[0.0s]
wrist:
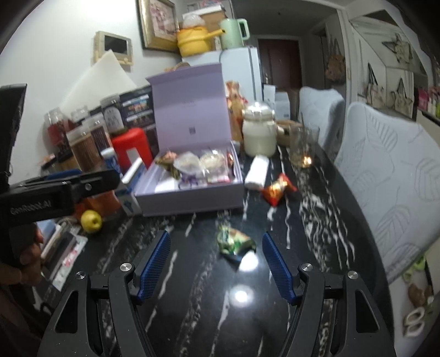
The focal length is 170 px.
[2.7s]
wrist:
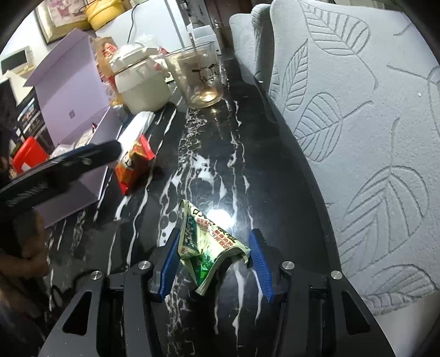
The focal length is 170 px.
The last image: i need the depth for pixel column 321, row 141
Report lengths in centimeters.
That's 18.9 cm.
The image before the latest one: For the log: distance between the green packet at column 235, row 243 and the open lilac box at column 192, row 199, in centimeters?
roughly 12.7 cm
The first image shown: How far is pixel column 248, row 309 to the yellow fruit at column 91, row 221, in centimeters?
Around 35.0 cm.
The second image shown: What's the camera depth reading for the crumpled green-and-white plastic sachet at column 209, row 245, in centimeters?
11.4 cm, roughly.
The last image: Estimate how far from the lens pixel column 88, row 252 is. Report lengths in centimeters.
Approximately 15.5 cm.
